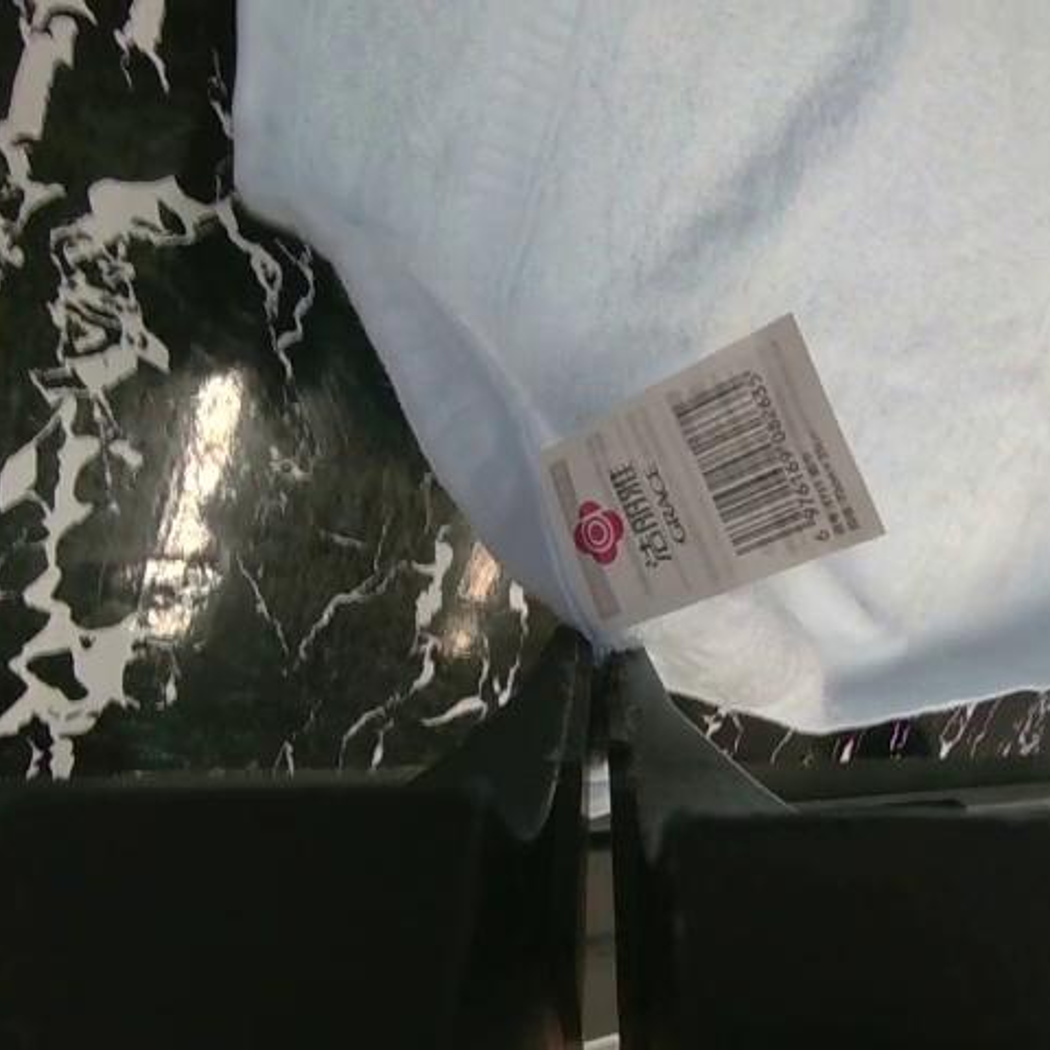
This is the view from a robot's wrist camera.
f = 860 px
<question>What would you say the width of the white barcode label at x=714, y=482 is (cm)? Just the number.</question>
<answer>5.4</answer>
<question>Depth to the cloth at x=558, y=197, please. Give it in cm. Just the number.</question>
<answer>23.8</answer>
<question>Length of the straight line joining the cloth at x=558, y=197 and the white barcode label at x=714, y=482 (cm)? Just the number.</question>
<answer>12.5</answer>
